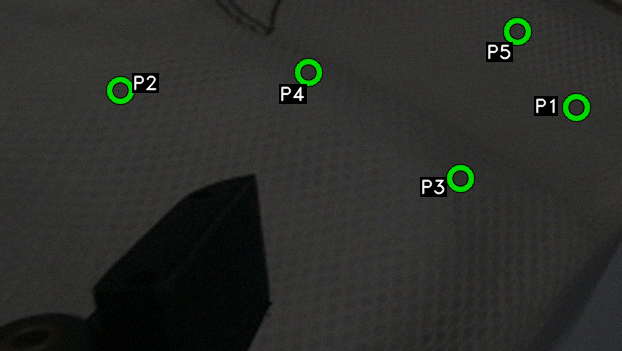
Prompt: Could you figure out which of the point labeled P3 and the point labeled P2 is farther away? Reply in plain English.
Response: The point labeled P2 is more distant.

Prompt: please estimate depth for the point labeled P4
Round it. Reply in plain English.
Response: 0.22 metres.

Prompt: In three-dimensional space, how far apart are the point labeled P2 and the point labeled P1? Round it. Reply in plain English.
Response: My estimate is 0.18 metres.

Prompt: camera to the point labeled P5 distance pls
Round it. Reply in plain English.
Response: 0.27 metres or so.

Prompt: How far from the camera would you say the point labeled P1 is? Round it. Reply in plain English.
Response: About 0.25 metres.

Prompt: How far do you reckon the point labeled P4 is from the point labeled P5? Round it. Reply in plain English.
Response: Approximately 0.11 metres.

